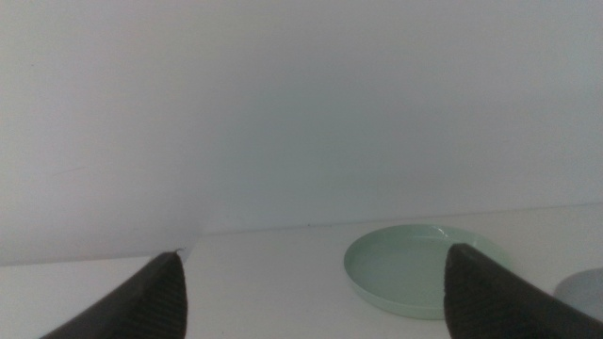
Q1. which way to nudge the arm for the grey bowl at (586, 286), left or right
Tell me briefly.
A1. To bring the tool in line with the grey bowl at (586, 286), nudge it right.

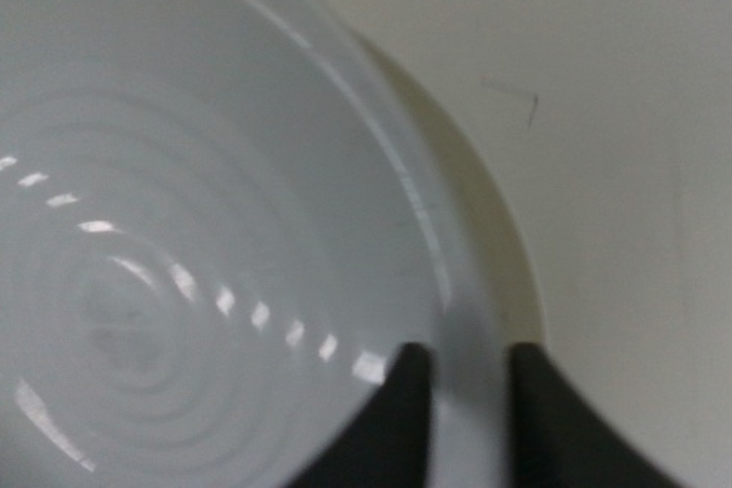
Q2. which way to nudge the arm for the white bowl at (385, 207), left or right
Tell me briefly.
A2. To bring the tool in line with the white bowl at (385, 207), nudge it left.

